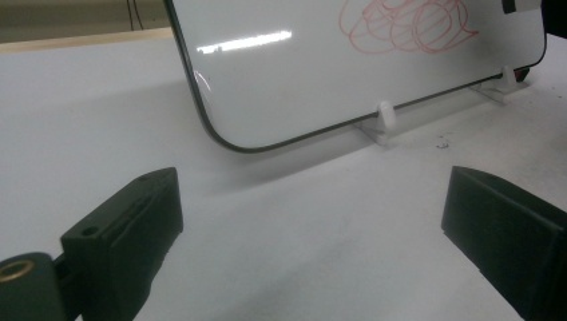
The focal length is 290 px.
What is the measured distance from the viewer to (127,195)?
7.3cm

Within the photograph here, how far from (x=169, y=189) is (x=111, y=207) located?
1.6 cm

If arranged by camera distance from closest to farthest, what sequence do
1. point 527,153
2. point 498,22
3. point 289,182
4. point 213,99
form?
point 213,99 < point 289,182 < point 527,153 < point 498,22

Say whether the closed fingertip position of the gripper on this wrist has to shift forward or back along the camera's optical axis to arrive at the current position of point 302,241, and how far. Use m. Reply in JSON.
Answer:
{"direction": "forward", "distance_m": 0.059}

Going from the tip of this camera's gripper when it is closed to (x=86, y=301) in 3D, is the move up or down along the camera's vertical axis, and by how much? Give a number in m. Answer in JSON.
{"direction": "down", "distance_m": 0.022}

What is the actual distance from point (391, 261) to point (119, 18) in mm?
1609

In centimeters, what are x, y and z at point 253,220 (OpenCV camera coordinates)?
(-1.9, 3.7, 18.1)

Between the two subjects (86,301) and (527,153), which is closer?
(86,301)

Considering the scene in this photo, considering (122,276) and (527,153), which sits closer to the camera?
(122,276)

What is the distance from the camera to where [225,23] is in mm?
180

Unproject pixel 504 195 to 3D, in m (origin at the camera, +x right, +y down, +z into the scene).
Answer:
(0.055, 0.009, 0.072)

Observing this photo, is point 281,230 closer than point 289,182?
Yes

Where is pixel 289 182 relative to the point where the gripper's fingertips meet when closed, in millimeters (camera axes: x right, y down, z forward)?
(-5, 8, 92)

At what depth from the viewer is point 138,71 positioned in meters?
0.300

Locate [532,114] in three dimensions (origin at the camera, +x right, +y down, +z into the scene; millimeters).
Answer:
(256, -48, 296)

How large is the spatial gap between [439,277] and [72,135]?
27.3 cm

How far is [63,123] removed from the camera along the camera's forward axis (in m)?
0.234

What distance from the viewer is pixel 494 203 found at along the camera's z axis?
0.074 meters

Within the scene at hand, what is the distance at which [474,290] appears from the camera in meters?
0.157

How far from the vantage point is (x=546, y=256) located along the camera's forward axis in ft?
0.205

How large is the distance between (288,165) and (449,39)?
0.192m

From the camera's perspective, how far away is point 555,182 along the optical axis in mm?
224

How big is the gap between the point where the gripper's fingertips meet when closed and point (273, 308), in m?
0.075

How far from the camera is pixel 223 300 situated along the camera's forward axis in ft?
0.478

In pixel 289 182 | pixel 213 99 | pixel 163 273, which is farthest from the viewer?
pixel 289 182

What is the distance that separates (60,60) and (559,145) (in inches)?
19.47

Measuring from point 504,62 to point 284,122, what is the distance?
26.0 centimetres
